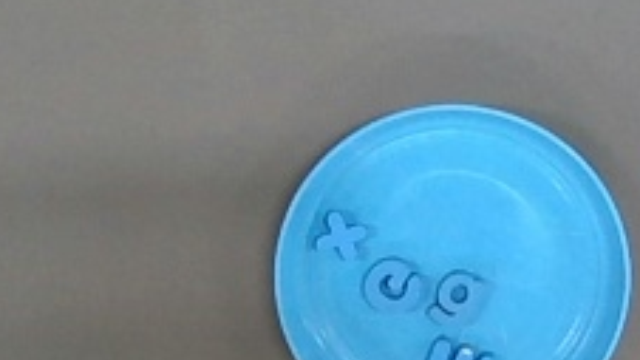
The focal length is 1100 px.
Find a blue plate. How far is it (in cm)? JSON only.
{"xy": [451, 245], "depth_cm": 62.7}
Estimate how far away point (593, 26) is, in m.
0.608
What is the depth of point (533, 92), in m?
0.615
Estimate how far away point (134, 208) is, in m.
0.631
